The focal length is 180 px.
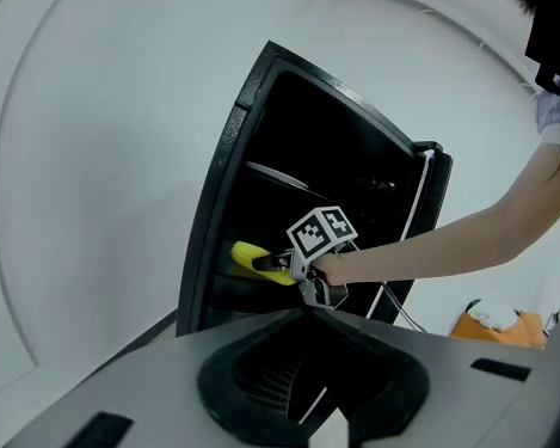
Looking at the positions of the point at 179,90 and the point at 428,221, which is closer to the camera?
the point at 428,221

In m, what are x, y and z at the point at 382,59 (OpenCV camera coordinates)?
(0.492, -0.852, 0.624)

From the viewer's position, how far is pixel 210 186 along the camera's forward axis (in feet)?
0.71

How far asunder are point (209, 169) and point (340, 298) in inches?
11.59

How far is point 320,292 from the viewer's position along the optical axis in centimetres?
29.2

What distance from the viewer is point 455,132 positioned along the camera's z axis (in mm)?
695

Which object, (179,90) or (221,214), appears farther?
(179,90)

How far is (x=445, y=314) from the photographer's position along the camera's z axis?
862 mm

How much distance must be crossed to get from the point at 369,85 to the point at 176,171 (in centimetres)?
90.3

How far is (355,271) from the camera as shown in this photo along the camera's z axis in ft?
0.84

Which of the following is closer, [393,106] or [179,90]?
[179,90]

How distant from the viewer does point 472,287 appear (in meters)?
0.83

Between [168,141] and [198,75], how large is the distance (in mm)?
253

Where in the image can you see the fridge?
(238,177)

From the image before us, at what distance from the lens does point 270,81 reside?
20.4 cm

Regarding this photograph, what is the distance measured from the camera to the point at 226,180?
0.725 ft

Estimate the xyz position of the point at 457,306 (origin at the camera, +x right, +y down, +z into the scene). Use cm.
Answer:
(123.7, 61.5, 85.4)

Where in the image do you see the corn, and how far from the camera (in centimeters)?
(244, 252), 39.3 centimeters

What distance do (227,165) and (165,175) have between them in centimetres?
50.4
